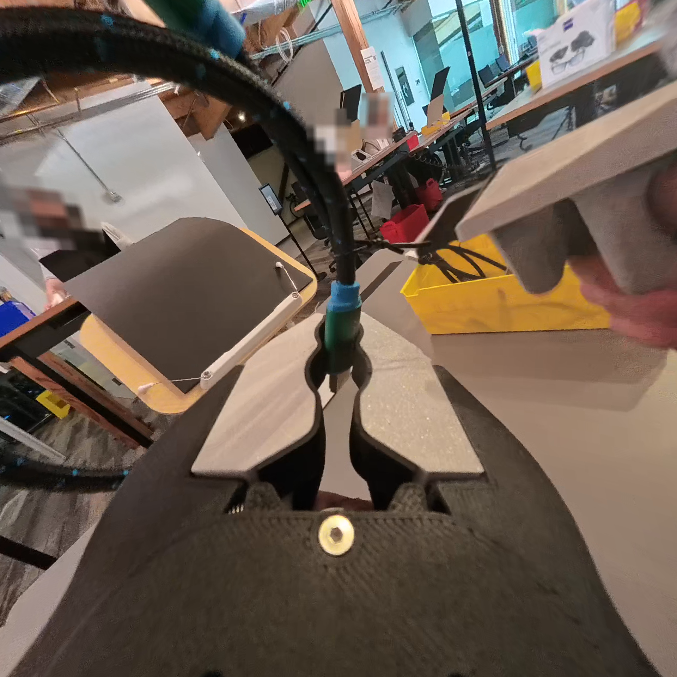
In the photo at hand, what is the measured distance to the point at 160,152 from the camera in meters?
3.990

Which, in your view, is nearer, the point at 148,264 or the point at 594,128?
the point at 594,128

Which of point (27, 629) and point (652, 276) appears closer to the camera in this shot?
point (652, 276)

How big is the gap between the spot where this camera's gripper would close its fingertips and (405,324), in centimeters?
45.4

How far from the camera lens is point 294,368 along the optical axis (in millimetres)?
92

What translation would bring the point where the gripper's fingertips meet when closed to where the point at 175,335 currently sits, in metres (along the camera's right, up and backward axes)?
(-0.252, -0.006, -0.294)

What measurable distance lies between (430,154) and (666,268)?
373.4 cm

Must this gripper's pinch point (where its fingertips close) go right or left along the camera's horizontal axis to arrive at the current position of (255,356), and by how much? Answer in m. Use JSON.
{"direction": "left", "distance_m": 0.029}

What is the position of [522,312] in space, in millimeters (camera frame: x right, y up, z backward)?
(247, 35, -382)

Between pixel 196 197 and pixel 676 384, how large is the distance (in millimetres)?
5206

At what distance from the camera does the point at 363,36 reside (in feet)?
11.752

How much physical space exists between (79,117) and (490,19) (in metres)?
6.247

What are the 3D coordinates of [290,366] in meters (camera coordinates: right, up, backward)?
(-0.016, -0.009, -0.093)

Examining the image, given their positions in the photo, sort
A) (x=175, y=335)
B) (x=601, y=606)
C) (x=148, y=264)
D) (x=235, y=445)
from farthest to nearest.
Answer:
(x=148, y=264)
(x=175, y=335)
(x=235, y=445)
(x=601, y=606)

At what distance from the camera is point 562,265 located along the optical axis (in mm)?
135

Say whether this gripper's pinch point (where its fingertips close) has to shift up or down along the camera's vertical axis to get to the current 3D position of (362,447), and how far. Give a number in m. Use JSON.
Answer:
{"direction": "down", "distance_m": 0.037}

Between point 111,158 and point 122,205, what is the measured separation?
56.7 cm

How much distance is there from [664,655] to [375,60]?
207.41 inches

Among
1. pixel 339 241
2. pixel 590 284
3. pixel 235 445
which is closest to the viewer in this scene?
pixel 235 445

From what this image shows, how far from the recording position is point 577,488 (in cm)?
24.7

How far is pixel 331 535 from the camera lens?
2.02 inches

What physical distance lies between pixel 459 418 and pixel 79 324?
1.839 meters

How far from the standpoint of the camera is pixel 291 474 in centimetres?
6.9

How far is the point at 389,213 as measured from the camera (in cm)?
365.9

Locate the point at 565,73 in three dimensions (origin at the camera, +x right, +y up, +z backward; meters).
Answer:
(1.062, 1.240, -1.327)

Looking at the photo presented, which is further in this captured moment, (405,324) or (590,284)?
(405,324)

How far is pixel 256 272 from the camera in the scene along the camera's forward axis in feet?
1.706
